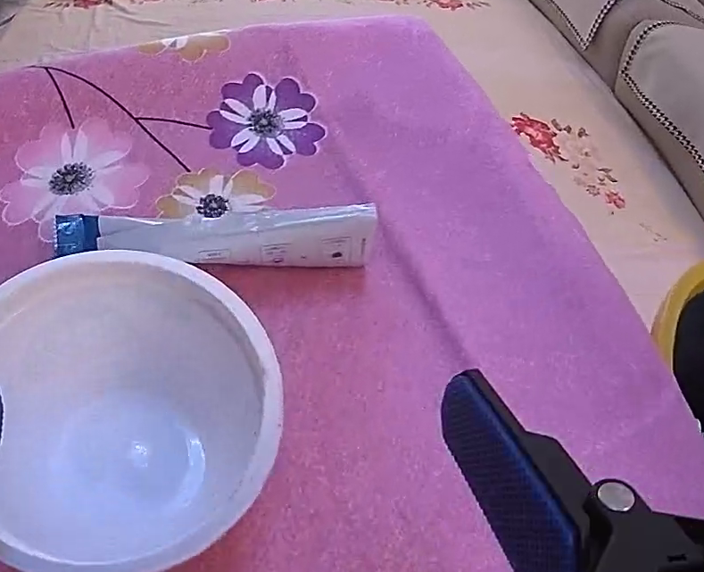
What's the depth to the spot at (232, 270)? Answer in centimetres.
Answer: 20.7 cm
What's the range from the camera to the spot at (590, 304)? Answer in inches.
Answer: 8.8 in
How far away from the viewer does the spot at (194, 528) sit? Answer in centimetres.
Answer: 10.7 cm
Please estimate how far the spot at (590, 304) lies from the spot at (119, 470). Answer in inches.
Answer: 7.7 in
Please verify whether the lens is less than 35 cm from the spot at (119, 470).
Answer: Yes
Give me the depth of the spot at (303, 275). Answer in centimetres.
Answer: 21.3 cm
